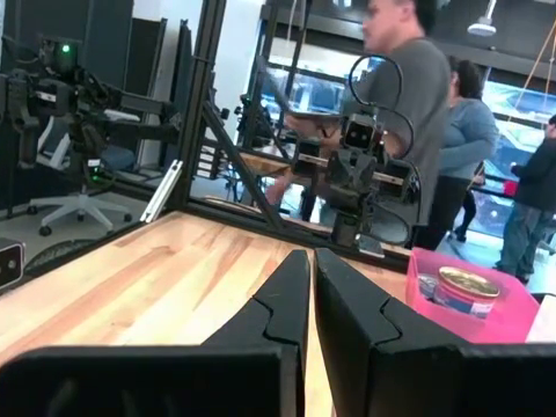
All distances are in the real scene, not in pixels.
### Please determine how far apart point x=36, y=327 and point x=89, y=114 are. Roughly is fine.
Roughly 55 cm.

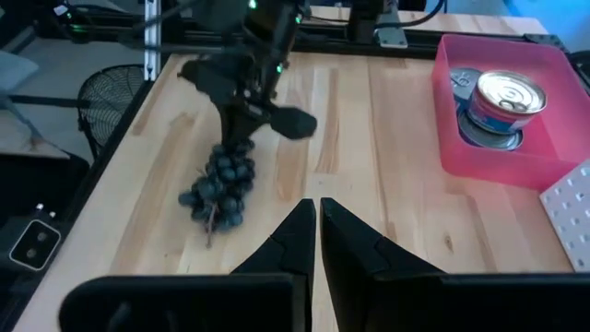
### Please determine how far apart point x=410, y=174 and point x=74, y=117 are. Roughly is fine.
Roughly 181 cm.

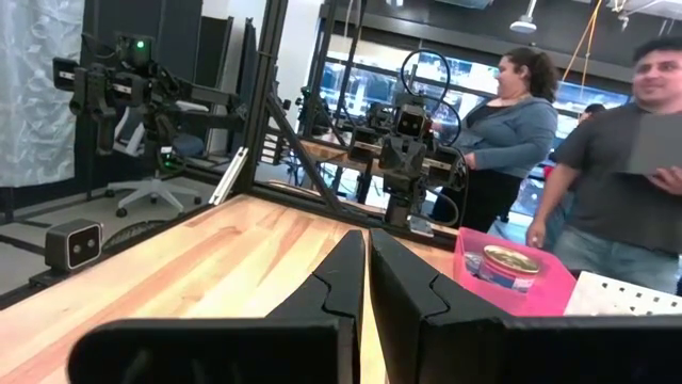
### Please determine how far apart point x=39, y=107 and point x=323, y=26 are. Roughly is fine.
Roughly 291 cm.

